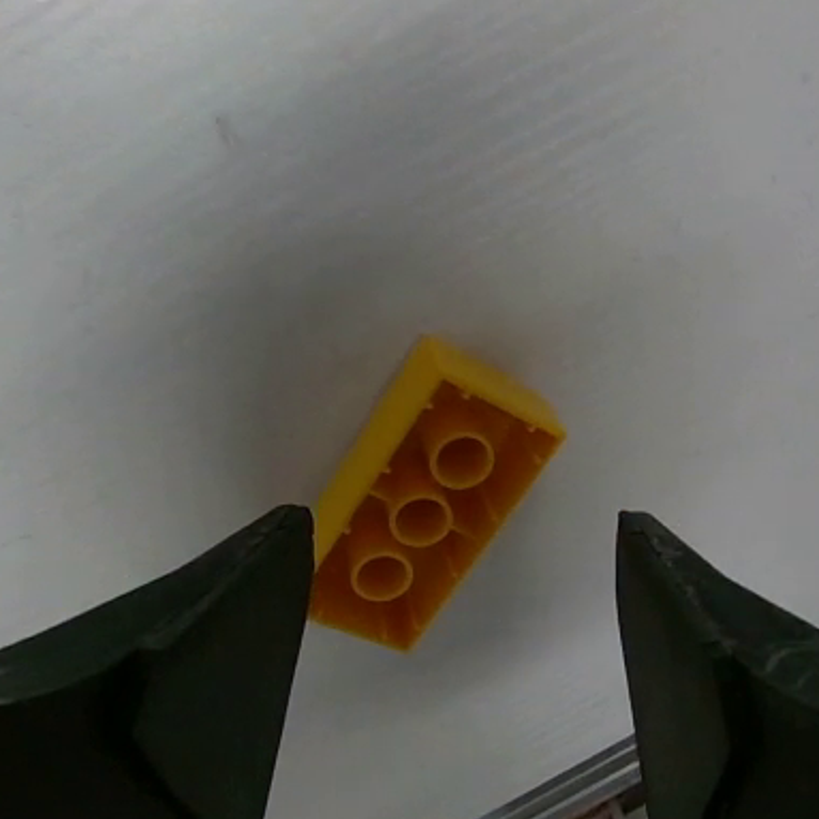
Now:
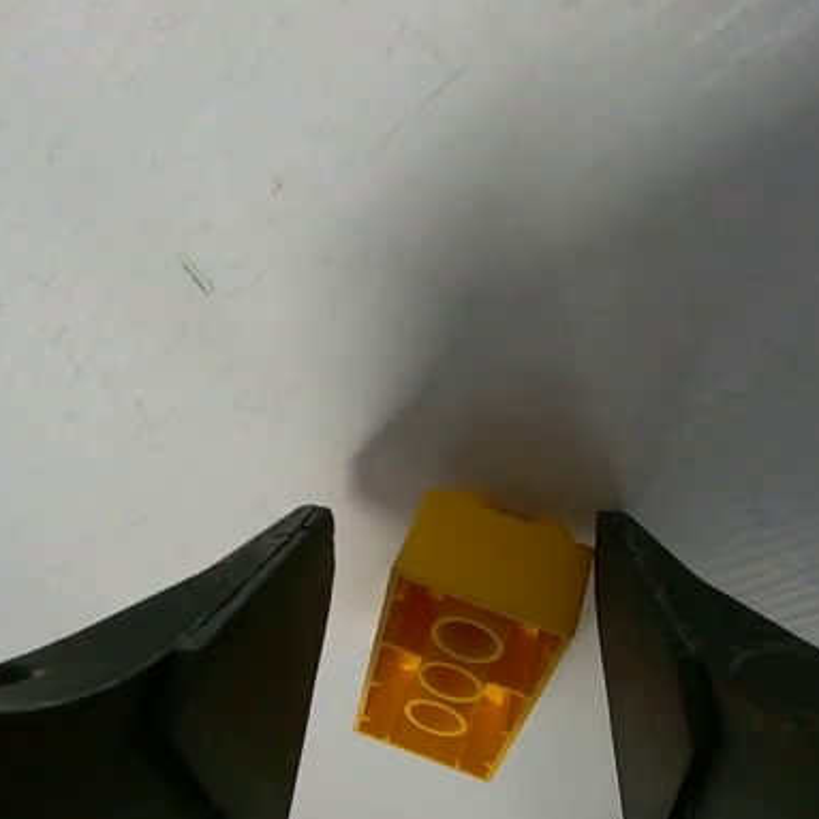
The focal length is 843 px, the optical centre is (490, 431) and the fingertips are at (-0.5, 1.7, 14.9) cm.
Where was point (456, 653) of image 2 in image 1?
[444, 478]
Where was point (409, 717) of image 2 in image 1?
[353, 583]
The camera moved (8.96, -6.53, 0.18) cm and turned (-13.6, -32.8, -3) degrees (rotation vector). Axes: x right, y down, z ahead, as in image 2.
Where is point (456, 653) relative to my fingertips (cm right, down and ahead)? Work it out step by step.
Match in image 1: (444, 478)
Lens distortion: small
Without the rotation = (444, 478) rotated by (13.6, 32.8, 3) degrees = (980, 274)
Disparity in x = 980 - 456 = 524 px
Pixels from centre = 980 - 490 = 490 px
Depth = (focal length × move right - pixels from centre × move ahead) / disparity = (843 × 8.96 - 490 × 0.18) / 524 = (7553.28 - 88.2) / 524 = 7465.08 / 524 = 14.2 cm
Right of the camera = (x - centre x) × depth / focal length = (456 - 490) × 14.2 / 843 = -0.6 cm
Down from the camera = (y - centre y) × depth / focal length = (653 - 431) × 14.2 / 843 = 3.7 cm
From the fingertips = (right, down, depth) - fingertips = (-0.6, 3.7, 14.2) - (-0.5, 1.7, 14.9) = (-0.1, 2.0, -0.7) cm
Would the fingertips close on that exact spot? yes
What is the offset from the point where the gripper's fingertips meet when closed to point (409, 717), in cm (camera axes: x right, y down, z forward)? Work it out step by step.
Match in image 1: (353, 583)
Lens distortion: small
Without the rotation = (353, 583) rotated by (13.6, 32.8, 3) degrees = (855, 385)
Disparity in x = 855 - 409 = 446 px
Pixels from centre = 855 - 490 = 365 px
Depth = (focal length × move right - pixels from centre × move ahead) / disparity = (843 × 8.96 - 365 × 0.18) / 446 = (7553.28 - 65.7) / 446 = 7487.58 / 446 = 16.8 cm
Right of the camera = (x - centre x) × depth / focal length = (409 - 490) × 16.8 / 843 = -1.6 cm
Down from the camera = (y - centre y) × depth / focal length = (717 - 431) × 16.8 / 843 = 5.7 cm
From the fingertips = (right, down, depth) - fingertips = (-1.6, 5.7, 16.8) - (-0.5, 1.7, 14.9) = (-1.1, 4.0, 1.9) cm
Would the fingertips close on that exact spot? no
